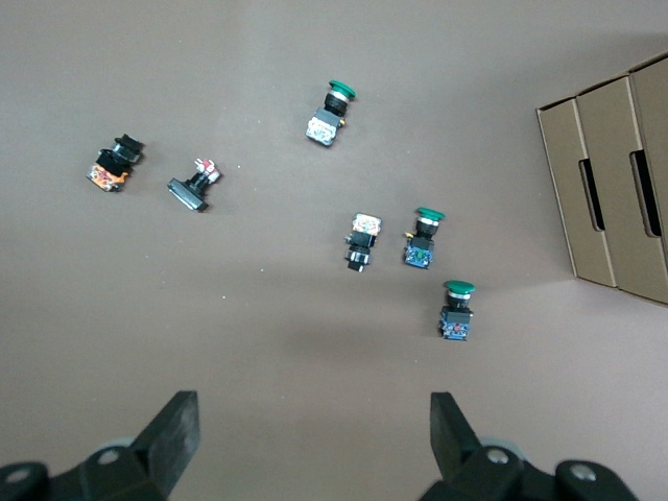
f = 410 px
For the TCP to reach the cardboard box at (611,125), what translation is needed in the TCP frame? I need it in metres. A rough figure will do.
right 0.30, up 0.16 and forward 0.27
